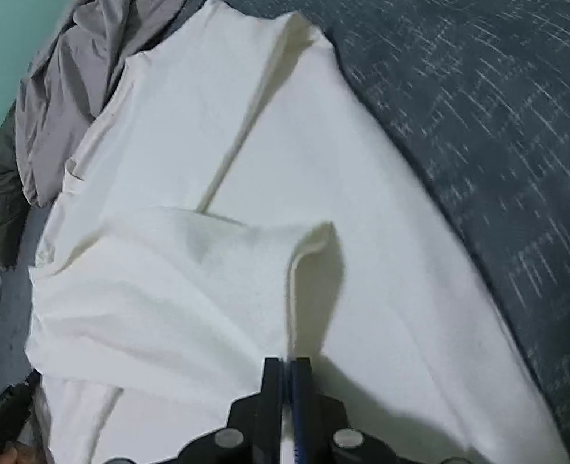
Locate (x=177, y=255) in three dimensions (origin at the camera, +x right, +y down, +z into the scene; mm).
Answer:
(-54, 11, 174)

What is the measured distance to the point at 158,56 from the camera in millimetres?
363

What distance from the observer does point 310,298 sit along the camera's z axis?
0.126 meters

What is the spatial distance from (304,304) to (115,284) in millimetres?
161

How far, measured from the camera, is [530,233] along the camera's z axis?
85mm

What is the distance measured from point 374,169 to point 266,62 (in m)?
0.099

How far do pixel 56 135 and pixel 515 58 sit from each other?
0.588 metres

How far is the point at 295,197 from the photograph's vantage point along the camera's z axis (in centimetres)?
14.8

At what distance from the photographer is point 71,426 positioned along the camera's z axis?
24.4cm

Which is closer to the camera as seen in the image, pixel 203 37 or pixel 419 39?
pixel 419 39

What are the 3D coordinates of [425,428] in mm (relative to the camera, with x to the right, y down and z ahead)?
(41, 55, 84)

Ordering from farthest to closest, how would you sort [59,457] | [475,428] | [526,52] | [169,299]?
[59,457] > [169,299] > [526,52] > [475,428]

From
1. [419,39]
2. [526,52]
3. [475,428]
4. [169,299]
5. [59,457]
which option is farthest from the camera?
[59,457]

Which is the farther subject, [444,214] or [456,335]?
[444,214]

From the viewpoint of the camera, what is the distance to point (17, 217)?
2.618 feet

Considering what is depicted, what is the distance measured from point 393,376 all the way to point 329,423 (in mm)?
26

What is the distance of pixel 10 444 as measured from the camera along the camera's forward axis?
0.891 feet

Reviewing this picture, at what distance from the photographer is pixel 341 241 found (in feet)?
0.409

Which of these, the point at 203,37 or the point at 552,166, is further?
the point at 203,37

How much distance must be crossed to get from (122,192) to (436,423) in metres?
0.282

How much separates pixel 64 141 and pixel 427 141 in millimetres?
525

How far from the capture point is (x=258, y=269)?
0.137 metres

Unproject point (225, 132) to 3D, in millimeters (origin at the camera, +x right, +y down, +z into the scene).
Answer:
(-33, -57, 194)
